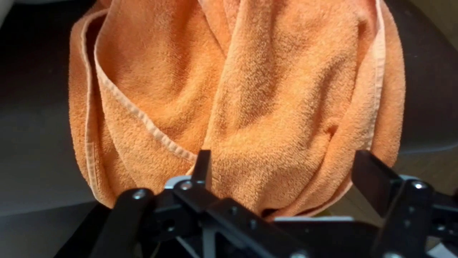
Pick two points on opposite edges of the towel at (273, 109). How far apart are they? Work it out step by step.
Real size ≈ 34.0 cm
Edges: (69, 109), (403, 109)
Size in the image = 403 - 69 = 334 px
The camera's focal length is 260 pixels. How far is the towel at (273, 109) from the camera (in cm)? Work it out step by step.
Depth = focal length × real size / size in the image = 260 × 34.0 / 334 = 26.5 cm
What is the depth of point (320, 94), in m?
0.26
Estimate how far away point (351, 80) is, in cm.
25.9
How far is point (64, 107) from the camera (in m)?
0.29
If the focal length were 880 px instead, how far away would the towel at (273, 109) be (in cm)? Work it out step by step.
Depth = focal length × real size / size in the image = 880 × 34.0 / 334 = 89.6 cm
